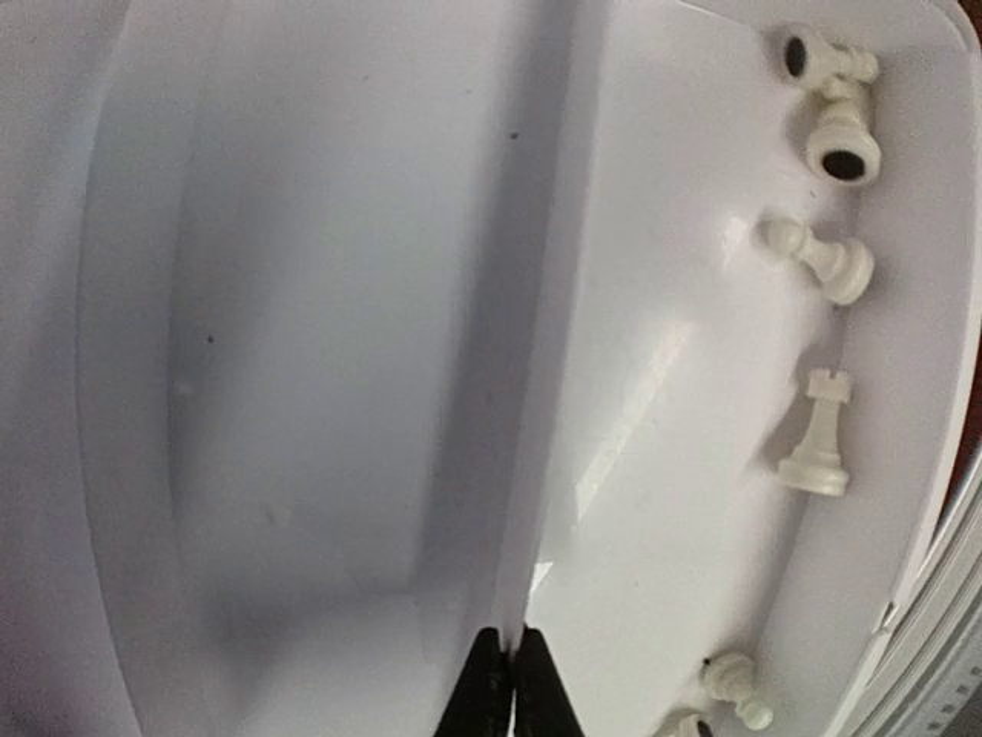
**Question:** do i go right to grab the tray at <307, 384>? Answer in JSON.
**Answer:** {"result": false}

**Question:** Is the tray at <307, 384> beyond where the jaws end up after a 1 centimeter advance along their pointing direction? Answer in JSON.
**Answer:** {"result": true}

